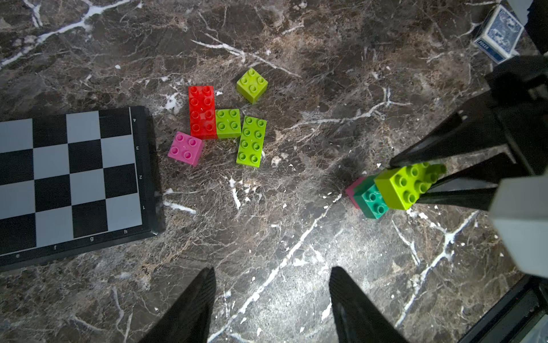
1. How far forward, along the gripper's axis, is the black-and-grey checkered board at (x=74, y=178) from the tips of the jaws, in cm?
11.4 centimeters
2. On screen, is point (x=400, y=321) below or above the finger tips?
below
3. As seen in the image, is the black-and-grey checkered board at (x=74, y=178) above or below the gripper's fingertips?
above
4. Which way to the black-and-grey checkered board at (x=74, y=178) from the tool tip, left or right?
left
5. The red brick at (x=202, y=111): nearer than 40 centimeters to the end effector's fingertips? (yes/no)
yes
